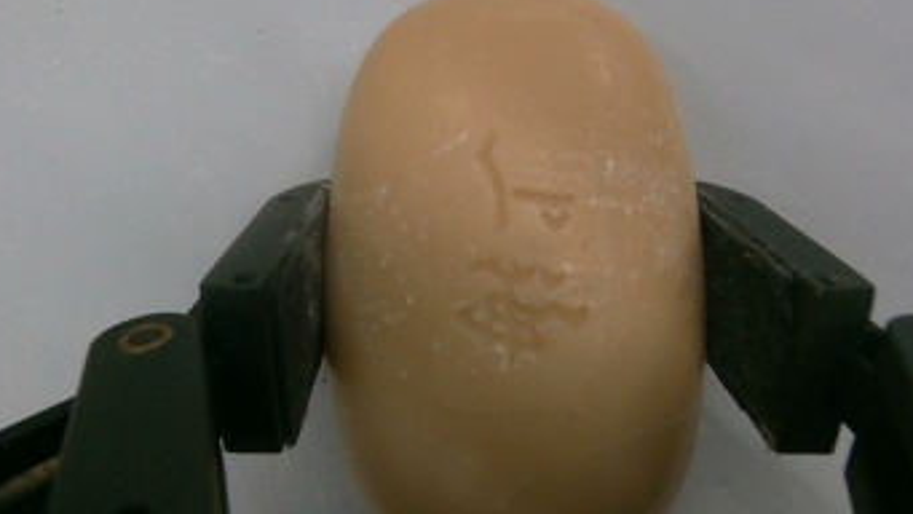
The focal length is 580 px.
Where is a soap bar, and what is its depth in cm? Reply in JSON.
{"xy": [518, 285], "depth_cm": 7.3}
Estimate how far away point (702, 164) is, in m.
0.109
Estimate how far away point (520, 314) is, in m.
0.072
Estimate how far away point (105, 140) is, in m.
0.113
